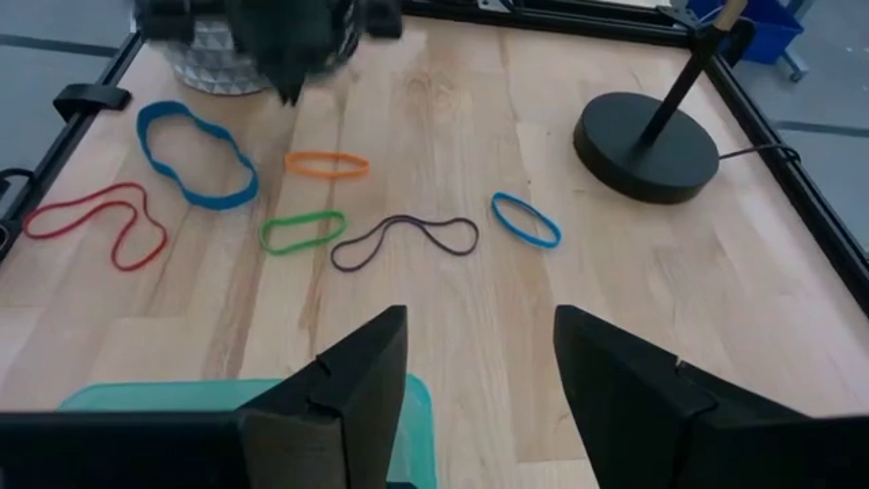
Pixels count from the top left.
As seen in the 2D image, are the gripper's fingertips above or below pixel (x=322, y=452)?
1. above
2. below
1
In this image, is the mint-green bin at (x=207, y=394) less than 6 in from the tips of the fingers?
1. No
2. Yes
1
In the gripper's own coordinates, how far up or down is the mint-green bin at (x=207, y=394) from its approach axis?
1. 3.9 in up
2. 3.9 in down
2
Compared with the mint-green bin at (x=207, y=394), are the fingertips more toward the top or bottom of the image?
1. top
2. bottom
1
